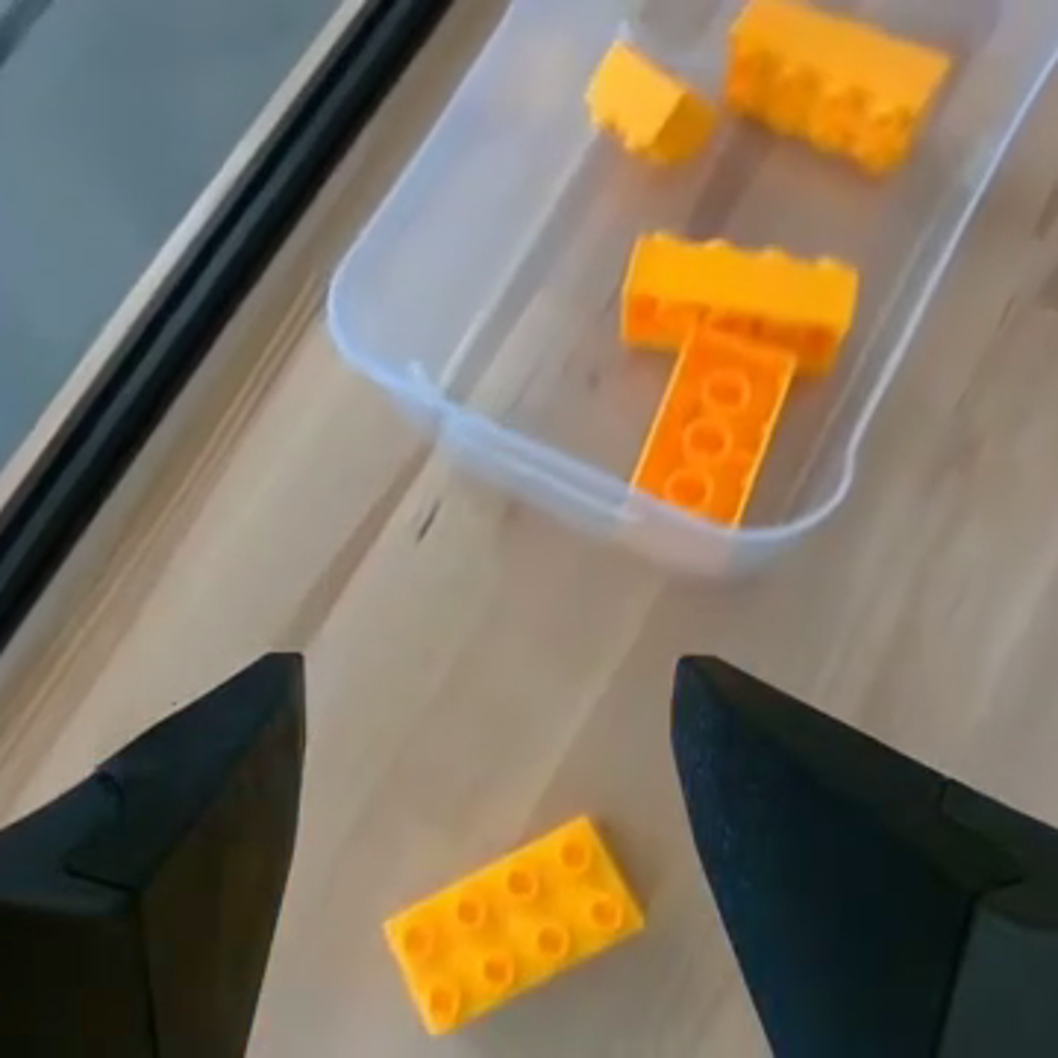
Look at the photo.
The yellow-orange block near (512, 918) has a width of 1.3 inches.
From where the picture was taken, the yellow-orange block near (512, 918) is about 10.1 inches away.
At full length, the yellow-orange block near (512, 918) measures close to 2.6 inches.
